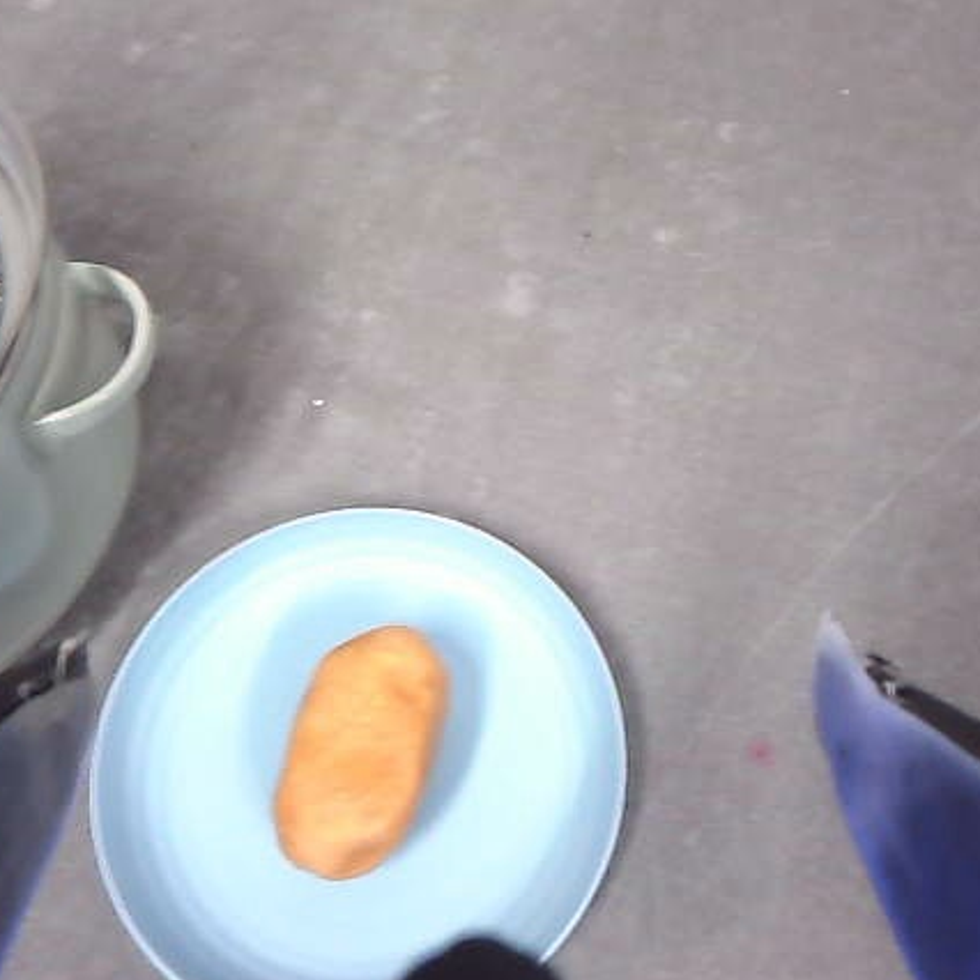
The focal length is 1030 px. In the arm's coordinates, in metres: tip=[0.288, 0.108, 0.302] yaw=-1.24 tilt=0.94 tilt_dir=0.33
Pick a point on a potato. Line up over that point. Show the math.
Potato: at (360, 751)
Going straight down, the gripper lands at: (450, 966)
Offset right in the image ~ -0.032 m
Offset up in the image ~ 0.060 m
Image right, in the arm's axes = (cos(yaw), sin(yaw)) = (cos(-1.24), sin(-1.24)) = (0.325, -0.946)
Image up, in the arm's axes = (-sin(yaw), cos(yaw)) = (0.946, 0.325)
Move = offset right * image right + offset up * image up = -0.032 * (0.325, -0.946) + 0.060 * (0.946, 0.325) = (0.046, 0.050) m
Goal = tip + move = (0.288, 0.108) + (0.046, 0.050) = (0.334, 0.158) m
Length of the move = sqrt(0.046**2 + 0.050**2) = 0.068 m
Already lined up (within 0.02 m)? 0.068 >= 0.02, so no
